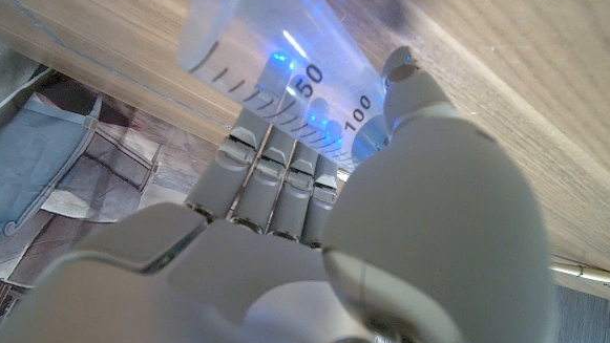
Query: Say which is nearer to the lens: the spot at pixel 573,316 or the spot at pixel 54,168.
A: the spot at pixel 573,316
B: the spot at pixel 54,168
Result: B
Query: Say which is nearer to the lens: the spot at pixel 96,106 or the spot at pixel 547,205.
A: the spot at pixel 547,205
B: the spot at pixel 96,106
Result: A
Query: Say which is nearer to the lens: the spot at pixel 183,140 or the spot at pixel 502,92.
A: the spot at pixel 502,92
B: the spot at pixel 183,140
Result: A
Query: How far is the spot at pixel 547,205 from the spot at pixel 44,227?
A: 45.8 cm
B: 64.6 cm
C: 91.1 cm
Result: C
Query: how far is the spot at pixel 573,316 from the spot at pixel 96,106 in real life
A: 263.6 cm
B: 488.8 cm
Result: A
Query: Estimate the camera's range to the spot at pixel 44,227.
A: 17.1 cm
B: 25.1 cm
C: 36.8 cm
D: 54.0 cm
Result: D
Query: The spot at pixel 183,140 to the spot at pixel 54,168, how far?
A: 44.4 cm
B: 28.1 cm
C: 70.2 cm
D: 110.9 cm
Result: B
